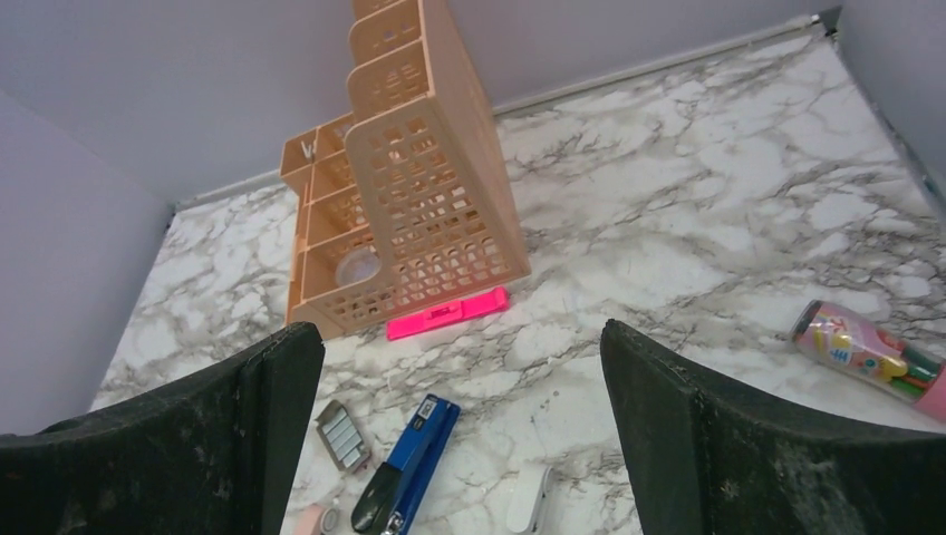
How long is a straight line from the fingertips to the pink bar seen at (457, 311)?
A: 752 millimeters B: 2324 millimeters C: 1322 millimeters D: 428 millimeters
-> D
Figure out whether the blue stapler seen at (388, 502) lies left or right of the hand.
A: right B: left
-> B
How much does the wrist need to advance for the fingertips to be even with the blue stapler?
A: 19 millimeters B: 40 millimeters C: 28 millimeters
-> B
